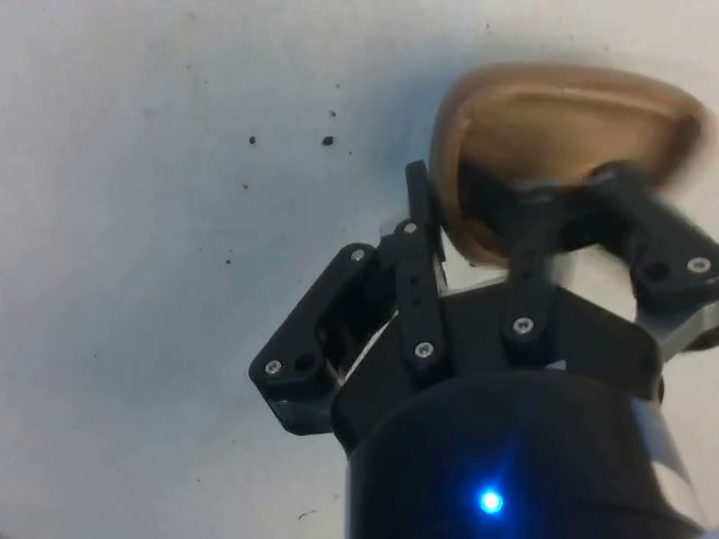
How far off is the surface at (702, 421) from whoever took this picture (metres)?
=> 0.389 metres
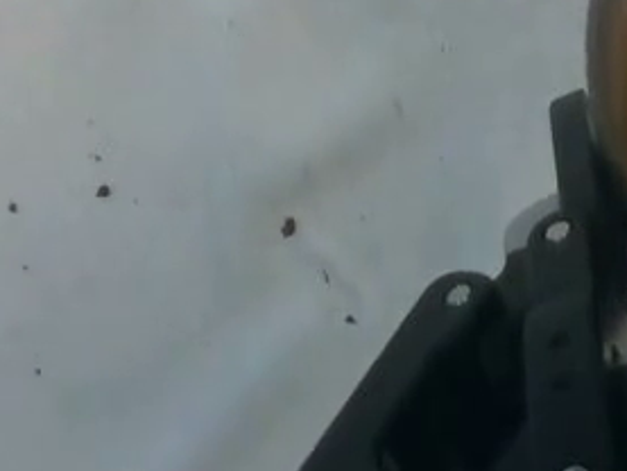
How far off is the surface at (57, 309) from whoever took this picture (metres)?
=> 0.499 metres
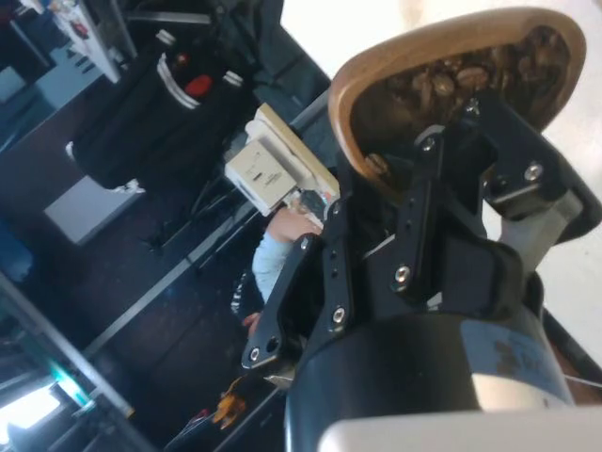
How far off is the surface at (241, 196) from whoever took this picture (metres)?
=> 4.241 metres
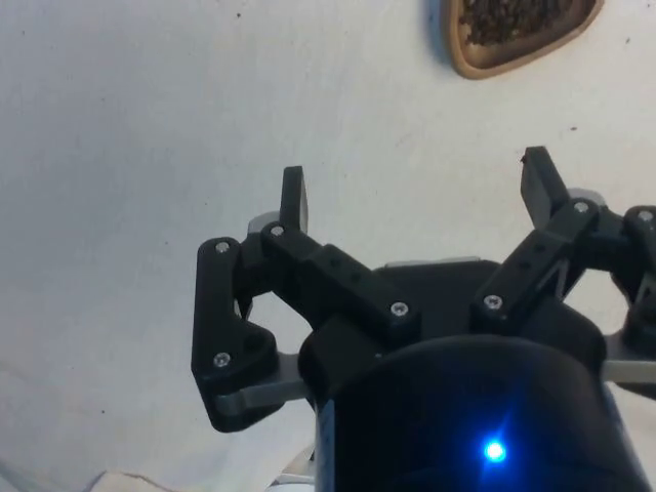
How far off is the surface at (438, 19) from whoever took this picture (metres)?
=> 0.387 metres
